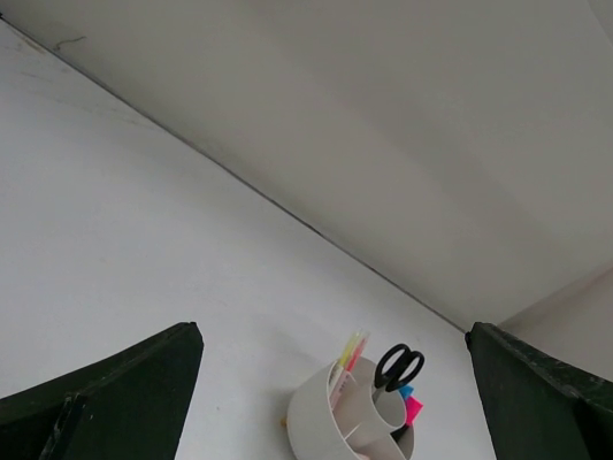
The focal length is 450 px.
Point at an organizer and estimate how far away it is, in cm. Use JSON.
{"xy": [324, 436], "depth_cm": 47.9}
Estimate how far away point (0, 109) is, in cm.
50.0
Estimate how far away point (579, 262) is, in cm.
99.6
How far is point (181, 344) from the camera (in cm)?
13.3
